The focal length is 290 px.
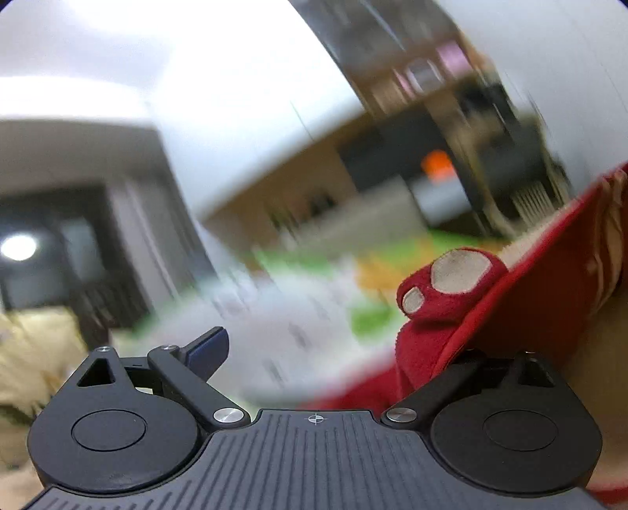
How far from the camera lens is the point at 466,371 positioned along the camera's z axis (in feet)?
0.251

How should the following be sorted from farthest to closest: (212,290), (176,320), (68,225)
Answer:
(68,225)
(212,290)
(176,320)

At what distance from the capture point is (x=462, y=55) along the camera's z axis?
145.1 cm

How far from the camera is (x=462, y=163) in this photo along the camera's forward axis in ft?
3.295

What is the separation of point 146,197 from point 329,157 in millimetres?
1903

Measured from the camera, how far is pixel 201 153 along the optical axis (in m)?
1.969

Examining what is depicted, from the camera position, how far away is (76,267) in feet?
6.173

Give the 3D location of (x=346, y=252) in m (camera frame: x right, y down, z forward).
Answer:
(0.171, -0.047, 1.608)

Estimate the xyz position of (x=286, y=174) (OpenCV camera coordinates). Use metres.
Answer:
(-0.216, -0.656, 2.168)

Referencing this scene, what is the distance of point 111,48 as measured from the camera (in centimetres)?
135.7

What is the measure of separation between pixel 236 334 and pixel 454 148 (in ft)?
5.758

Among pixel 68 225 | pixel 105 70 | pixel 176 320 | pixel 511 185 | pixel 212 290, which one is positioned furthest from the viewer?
pixel 68 225

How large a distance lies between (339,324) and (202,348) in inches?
21.51

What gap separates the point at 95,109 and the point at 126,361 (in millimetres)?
2577

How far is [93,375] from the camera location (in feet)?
0.230

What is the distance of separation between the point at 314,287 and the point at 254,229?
6.005 ft

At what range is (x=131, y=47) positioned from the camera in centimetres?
146.5

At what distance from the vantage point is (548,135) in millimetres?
1136

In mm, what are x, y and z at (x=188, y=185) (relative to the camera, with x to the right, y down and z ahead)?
(-984, -583, 2080)

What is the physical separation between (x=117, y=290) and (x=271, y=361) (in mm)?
2302

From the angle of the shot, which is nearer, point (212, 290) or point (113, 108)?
point (212, 290)

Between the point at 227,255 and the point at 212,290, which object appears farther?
the point at 227,255

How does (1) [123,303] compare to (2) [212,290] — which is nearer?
(2) [212,290]
